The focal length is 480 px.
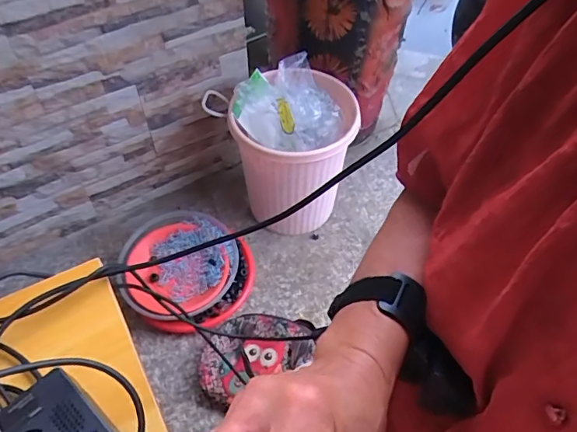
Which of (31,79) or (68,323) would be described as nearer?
(68,323)

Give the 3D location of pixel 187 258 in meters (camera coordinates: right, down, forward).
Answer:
(-0.206, 0.087, 0.975)

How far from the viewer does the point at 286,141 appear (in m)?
0.932

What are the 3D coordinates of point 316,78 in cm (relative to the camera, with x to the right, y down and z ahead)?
(5.8, -28.0, 97.5)

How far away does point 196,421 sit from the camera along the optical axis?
85.1cm

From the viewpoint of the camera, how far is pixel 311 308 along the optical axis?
0.992 metres

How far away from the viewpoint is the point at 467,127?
30.1cm

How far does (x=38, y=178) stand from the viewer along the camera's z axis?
3.023 ft

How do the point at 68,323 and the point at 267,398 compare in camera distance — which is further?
the point at 68,323

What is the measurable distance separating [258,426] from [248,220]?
923 millimetres

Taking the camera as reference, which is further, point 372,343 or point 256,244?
point 256,244

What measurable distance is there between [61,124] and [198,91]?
0.919ft

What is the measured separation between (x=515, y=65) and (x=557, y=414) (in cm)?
17.6

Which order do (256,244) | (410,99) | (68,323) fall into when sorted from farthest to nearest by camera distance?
(410,99)
(256,244)
(68,323)

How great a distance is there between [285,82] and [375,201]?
1.219 feet

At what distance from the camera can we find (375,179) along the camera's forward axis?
3.984ft

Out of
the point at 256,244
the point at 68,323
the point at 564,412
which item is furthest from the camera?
the point at 256,244

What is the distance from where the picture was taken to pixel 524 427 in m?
0.230

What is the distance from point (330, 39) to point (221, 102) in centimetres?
26.4

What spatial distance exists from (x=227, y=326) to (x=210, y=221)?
0.237 meters

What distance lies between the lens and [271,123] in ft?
3.038

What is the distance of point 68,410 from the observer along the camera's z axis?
1.074 ft

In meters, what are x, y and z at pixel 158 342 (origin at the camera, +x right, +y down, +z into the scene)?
(-0.255, 0.247, 0.935)
